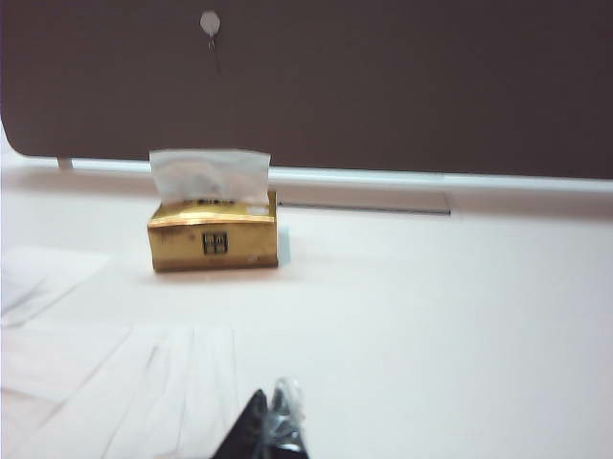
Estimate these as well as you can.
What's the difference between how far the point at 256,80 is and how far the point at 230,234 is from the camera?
0.235 m
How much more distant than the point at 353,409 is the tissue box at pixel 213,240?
0.159 m
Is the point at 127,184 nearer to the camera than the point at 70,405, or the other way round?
the point at 70,405
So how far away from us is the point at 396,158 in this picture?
0.720 m
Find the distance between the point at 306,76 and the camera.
0.682 m
